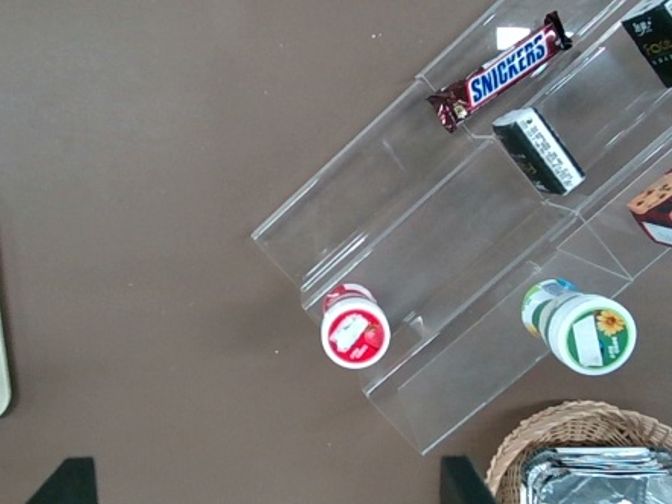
The distance from the camera to the surface at (614, 14) is fifty-seven centimetres.
The range from the camera to the surface at (514, 351) is fifty-six centimetres.
The surface at (201, 223) lies at roughly sixty-two centimetres from the camera.
The surface at (99, 419) is at a depth of sixty-five centimetres.
The camera sees the surface at (607, 44) at a depth of fifty-nine centimetres.
In this image, the depth of the surface at (373, 378) is roughly sixty-three centimetres.
Measured from the camera, the surface at (206, 296) is sixty-three centimetres away.
